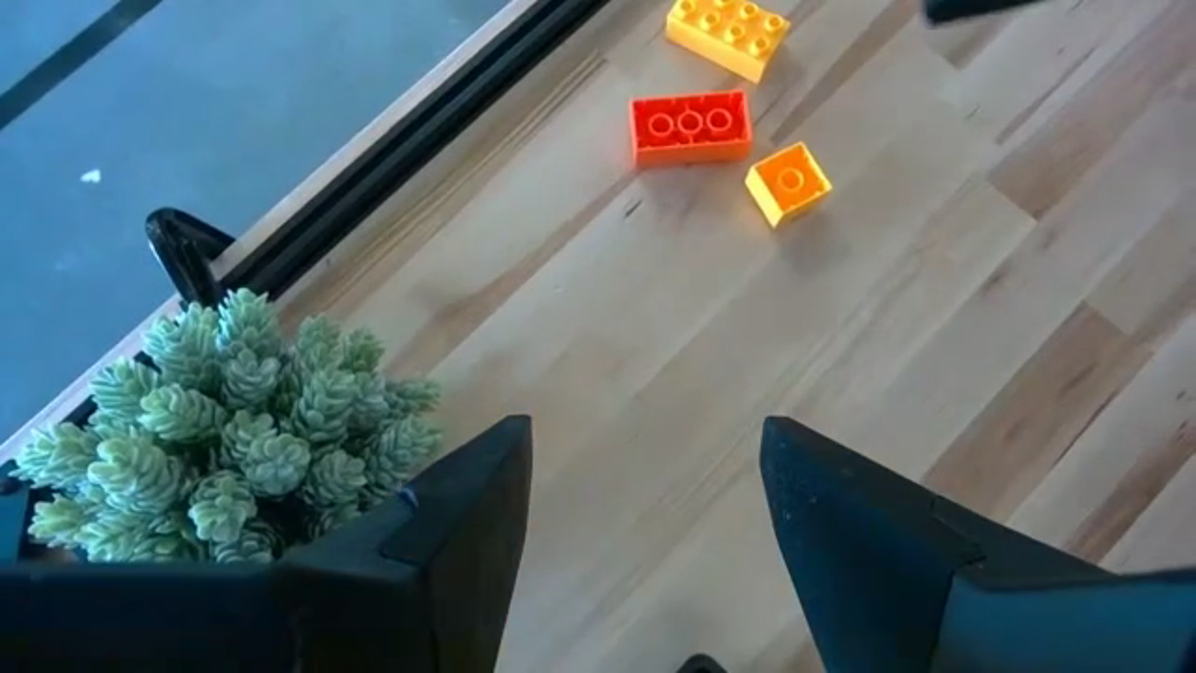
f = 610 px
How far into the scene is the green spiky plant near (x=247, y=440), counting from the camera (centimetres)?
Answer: 20.4
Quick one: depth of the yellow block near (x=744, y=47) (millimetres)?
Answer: 345
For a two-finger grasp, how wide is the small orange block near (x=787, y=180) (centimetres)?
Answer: 3.8
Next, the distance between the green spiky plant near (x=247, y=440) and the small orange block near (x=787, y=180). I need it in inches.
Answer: 11.1
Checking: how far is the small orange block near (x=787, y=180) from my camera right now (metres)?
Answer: 0.328
